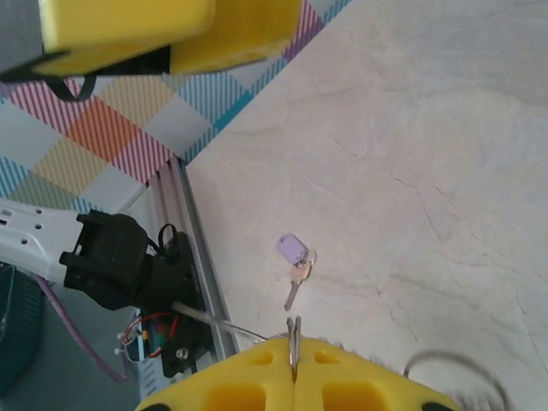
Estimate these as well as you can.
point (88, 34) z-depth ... 9 cm
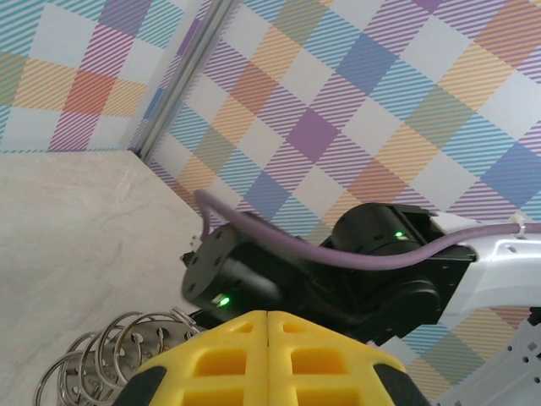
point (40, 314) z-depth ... 39 cm
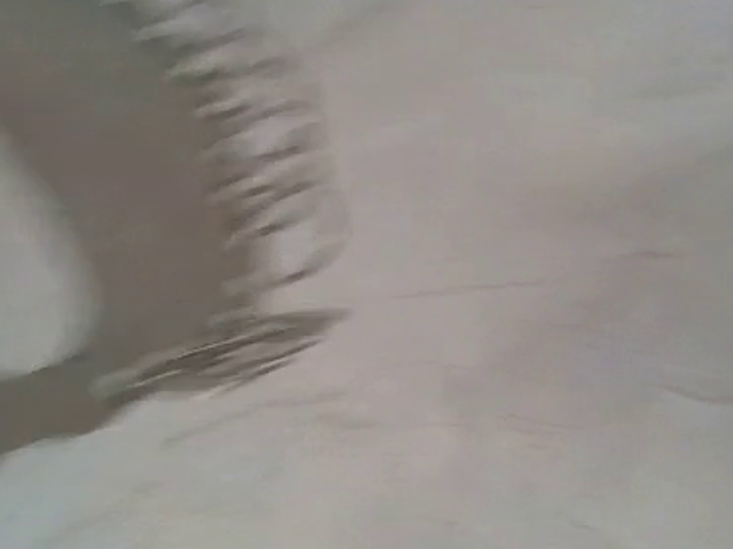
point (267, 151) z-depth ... 38 cm
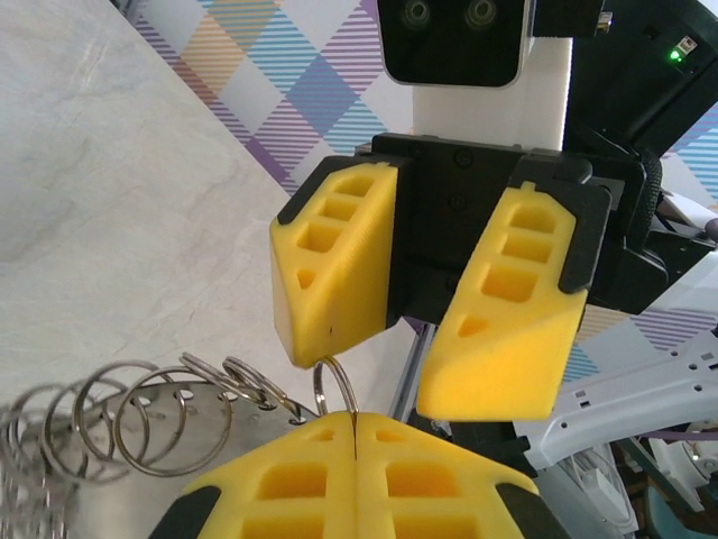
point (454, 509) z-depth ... 6 cm
